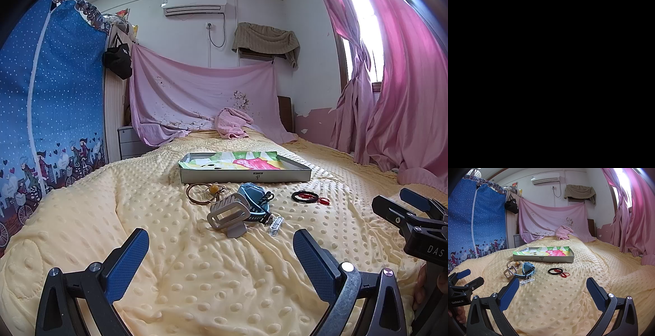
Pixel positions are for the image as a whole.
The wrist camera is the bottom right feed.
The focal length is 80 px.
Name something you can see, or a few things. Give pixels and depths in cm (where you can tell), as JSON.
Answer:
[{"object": "white hair clip", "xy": [526, 282], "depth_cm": 24.8}, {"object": "beige square bangle", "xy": [510, 272]}, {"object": "blue watch", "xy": [527, 266], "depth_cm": 31.1}, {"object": "red cord", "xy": [563, 274]}, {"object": "black hair tie", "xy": [554, 271]}, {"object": "shallow grey tray", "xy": [543, 259], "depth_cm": 40.0}]

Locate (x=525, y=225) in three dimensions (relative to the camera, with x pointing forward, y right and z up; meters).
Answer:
(1.619, -0.582, 0.660)

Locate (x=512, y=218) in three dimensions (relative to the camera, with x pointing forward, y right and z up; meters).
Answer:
(1.475, -0.875, 0.824)

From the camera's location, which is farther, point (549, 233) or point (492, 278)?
point (549, 233)

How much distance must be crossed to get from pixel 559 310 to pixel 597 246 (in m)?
1.131

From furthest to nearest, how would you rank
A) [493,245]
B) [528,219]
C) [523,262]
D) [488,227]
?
1. [528,219]
2. [493,245]
3. [488,227]
4. [523,262]

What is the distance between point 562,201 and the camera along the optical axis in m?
1.685

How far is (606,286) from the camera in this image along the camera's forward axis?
21.0 centimetres

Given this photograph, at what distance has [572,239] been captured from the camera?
1.227 metres

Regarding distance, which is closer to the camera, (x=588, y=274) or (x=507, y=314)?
(x=507, y=314)

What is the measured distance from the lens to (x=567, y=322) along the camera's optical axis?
4.46 inches

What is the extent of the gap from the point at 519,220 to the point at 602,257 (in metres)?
1.767

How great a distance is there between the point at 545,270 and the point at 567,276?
95 mm

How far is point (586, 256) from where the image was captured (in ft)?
1.604

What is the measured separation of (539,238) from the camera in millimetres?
1454

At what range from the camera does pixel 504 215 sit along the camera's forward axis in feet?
3.850

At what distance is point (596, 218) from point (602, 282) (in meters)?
1.963

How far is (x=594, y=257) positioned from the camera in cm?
49.0
